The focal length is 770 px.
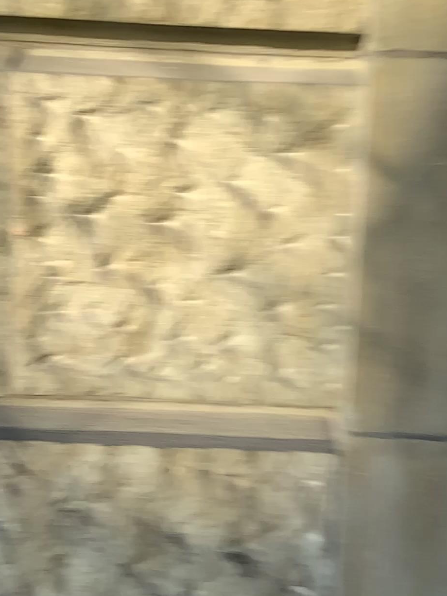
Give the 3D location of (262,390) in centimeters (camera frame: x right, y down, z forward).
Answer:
(5, 13, 109)

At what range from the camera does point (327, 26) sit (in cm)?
97

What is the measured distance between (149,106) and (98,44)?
0.12 meters

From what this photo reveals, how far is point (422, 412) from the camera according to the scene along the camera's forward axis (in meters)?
1.05

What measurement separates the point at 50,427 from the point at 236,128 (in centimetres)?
51

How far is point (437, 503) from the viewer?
109 centimetres

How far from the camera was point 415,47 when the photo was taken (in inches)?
37.3

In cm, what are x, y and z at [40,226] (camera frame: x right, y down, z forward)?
(-25, -10, 104)

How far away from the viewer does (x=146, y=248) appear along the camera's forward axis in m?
1.05

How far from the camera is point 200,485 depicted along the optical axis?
3.68 feet

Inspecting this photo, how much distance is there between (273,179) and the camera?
1027 mm

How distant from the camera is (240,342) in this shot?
1075 mm

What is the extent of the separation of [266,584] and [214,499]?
0.49 feet

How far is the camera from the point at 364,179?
1010 millimetres

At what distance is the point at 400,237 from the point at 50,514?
64cm

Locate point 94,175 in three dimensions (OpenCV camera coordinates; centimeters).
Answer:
(-17, -16, 103)
